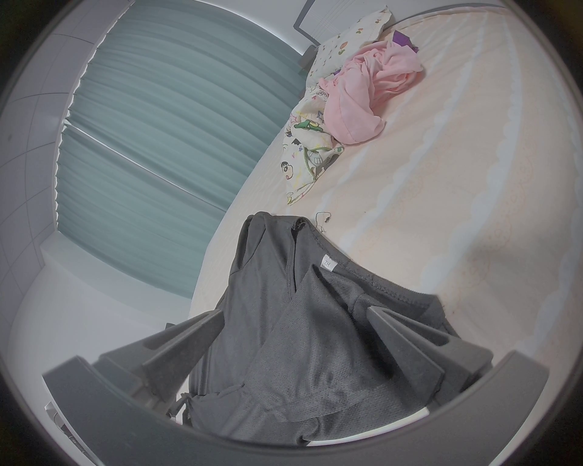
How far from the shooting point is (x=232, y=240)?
1.822 ft

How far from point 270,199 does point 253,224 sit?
9.0 centimetres

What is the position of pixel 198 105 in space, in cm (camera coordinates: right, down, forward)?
(-83.9, -115.7, 104.6)

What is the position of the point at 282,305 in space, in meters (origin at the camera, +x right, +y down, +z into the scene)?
(-0.010, 0.086, 0.178)

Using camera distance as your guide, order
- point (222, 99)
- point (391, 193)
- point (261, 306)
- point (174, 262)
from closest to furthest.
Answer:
point (391, 193), point (261, 306), point (222, 99), point (174, 262)

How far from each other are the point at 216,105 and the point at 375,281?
1732mm

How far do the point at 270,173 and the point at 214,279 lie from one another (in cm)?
45.0

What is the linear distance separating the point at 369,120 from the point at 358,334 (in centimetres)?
23.1

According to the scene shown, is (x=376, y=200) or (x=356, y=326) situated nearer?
(x=356, y=326)

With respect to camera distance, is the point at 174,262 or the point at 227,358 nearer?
the point at 227,358

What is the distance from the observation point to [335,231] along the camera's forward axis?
0.555 feet

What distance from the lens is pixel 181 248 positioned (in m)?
1.759

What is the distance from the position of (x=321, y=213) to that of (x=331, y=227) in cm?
3.2

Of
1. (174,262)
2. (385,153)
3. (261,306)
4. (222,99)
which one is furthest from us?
(174,262)

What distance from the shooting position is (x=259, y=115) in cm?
127.2

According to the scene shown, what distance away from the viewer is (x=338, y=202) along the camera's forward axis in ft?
0.609

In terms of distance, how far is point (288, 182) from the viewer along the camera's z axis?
0.288 metres

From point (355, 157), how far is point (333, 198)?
68 millimetres

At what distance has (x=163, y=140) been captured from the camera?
108.1cm

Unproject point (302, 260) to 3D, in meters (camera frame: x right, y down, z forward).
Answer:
(0.014, 0.032, 0.185)

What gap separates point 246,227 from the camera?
38.2cm

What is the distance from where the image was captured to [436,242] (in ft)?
0.276

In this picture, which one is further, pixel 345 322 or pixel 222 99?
pixel 222 99
